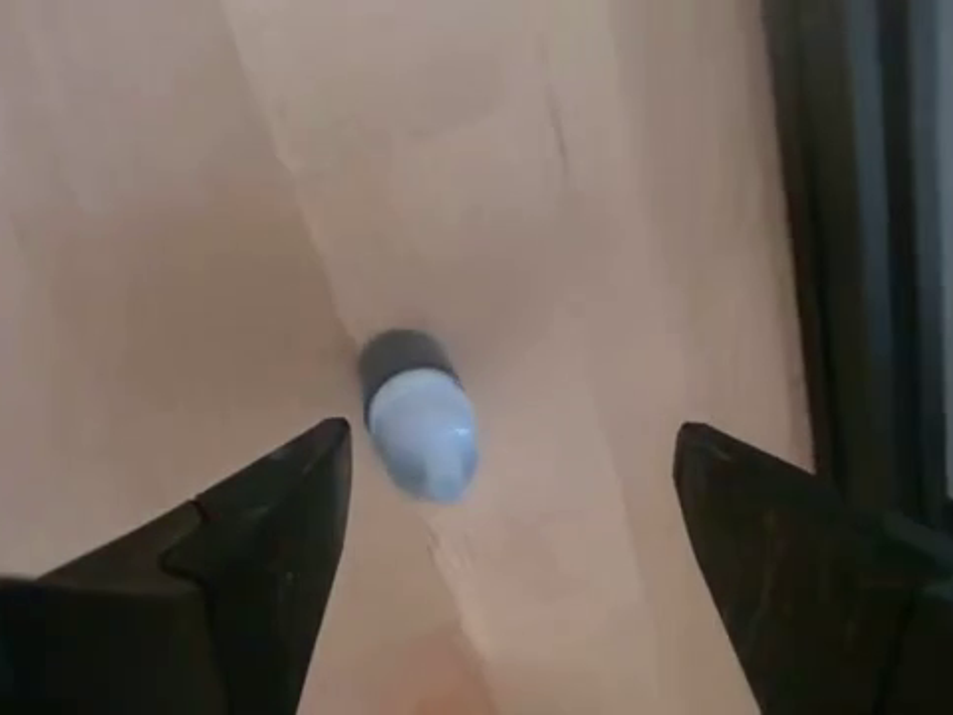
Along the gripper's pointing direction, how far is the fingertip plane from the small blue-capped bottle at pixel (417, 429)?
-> 1.1 cm
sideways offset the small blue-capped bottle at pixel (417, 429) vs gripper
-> 1.9 cm to the left
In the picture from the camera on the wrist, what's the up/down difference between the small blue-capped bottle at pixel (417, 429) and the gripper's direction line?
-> 0.2 cm up
